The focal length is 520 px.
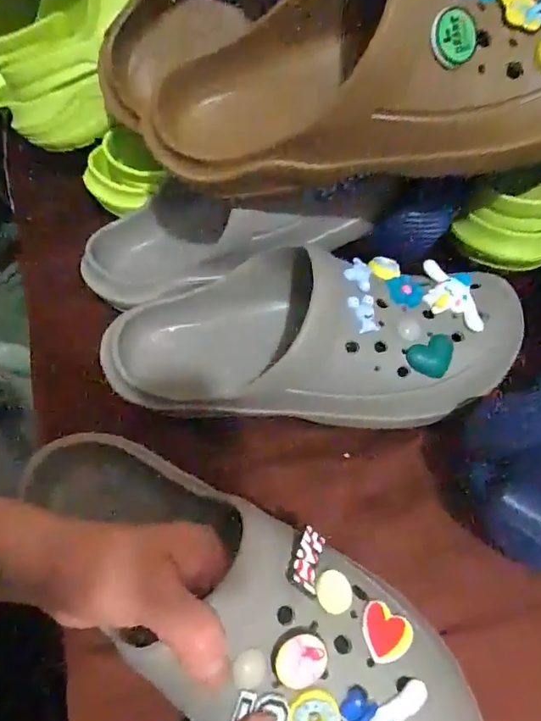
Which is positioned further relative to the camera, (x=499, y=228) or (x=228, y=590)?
(x=499, y=228)

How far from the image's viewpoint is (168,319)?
0.388m

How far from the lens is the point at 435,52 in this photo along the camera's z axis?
10.32 inches

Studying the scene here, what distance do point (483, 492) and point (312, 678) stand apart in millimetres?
170

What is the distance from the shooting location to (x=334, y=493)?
35.6 centimetres

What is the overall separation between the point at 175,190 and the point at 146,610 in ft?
1.055

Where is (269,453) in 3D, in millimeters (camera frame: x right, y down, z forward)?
(-1, 66, 365)

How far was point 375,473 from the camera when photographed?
35.5 cm

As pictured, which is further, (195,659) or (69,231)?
(69,231)

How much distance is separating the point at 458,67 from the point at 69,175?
603 millimetres

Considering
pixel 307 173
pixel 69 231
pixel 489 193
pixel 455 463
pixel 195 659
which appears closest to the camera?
pixel 195 659

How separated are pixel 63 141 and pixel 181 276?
0.172 metres

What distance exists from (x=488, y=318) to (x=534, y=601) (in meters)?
0.182

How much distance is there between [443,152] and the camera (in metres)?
0.292

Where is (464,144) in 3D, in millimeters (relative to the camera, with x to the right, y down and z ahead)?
(108, -120, 288)

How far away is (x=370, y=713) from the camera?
0.762 ft

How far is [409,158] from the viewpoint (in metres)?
0.295

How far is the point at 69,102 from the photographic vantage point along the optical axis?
428 millimetres

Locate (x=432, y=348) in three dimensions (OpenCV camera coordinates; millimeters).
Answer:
(106, -8, 337)

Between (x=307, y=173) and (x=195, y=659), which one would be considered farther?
(x=307, y=173)

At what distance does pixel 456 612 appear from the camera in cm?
31.2

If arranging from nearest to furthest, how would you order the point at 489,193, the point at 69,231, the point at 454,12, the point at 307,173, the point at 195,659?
the point at 195,659 < the point at 454,12 < the point at 307,173 < the point at 489,193 < the point at 69,231

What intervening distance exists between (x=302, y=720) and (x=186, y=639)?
0.232ft
